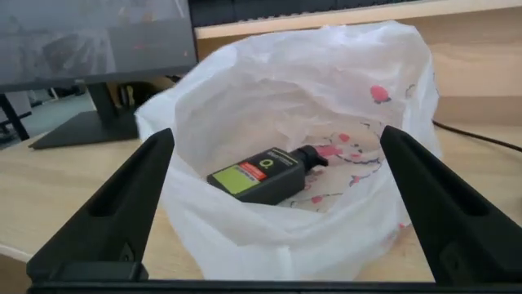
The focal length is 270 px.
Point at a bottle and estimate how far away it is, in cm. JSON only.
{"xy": [263, 180], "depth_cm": 28.3}
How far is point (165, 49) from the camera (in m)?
0.51
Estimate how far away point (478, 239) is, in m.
0.07
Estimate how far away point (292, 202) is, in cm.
30.0
